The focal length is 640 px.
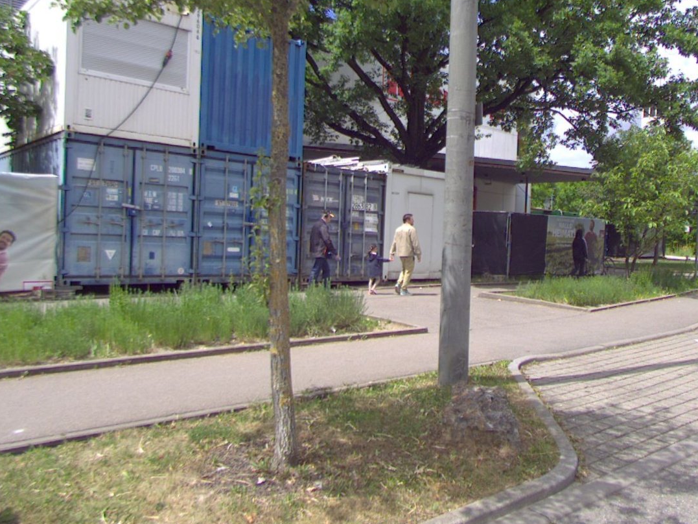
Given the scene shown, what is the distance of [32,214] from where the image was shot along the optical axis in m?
11.1

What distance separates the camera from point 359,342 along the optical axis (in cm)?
790

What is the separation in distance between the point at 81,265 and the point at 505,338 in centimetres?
751

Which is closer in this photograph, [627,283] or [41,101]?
[41,101]

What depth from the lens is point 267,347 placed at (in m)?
7.42

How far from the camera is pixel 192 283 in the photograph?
509 inches

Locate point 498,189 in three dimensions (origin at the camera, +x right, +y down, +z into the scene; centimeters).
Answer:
(888, -414, 3754)

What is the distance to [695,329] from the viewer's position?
10.1 metres

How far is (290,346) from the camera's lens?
24.6ft

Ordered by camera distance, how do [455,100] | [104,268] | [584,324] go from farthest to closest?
[104,268] > [584,324] > [455,100]

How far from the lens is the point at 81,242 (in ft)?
38.4

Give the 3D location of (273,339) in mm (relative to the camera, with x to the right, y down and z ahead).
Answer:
(-853, 861, 7551)

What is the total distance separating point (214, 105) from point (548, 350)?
332 inches

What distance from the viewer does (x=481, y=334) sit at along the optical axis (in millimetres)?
8797

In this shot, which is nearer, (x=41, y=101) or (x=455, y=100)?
(x=455, y=100)

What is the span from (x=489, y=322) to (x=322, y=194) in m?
6.05

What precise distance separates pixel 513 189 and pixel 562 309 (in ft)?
91.0

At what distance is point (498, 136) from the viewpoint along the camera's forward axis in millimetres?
37373

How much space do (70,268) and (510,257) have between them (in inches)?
462

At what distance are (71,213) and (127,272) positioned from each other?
1.38 metres

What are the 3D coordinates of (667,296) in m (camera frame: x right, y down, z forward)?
(7.41, 0.77, 14.46)

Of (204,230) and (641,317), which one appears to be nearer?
(641,317)

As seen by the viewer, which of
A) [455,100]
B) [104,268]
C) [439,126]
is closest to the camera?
[455,100]
